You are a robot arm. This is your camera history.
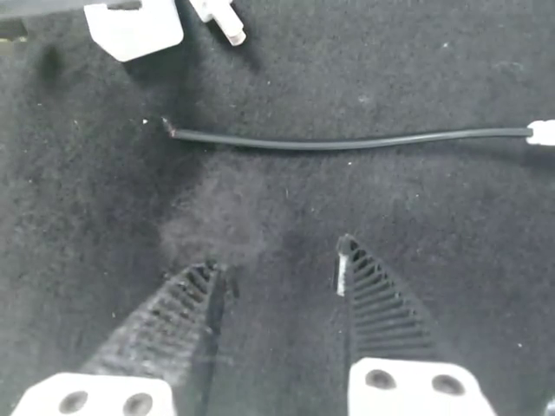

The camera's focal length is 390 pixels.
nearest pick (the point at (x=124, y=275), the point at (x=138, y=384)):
the point at (x=138, y=384)
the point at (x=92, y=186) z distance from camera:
162 mm
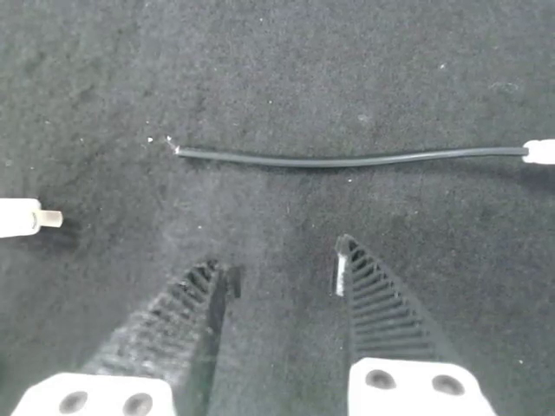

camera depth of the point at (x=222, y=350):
160 mm
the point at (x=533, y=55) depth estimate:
154 mm
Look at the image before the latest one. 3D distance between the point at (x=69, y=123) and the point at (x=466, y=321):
176 mm
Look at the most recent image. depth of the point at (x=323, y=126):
160 mm
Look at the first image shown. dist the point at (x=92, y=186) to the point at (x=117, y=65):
50 mm
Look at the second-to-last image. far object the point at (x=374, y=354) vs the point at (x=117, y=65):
the point at (x=117, y=65)
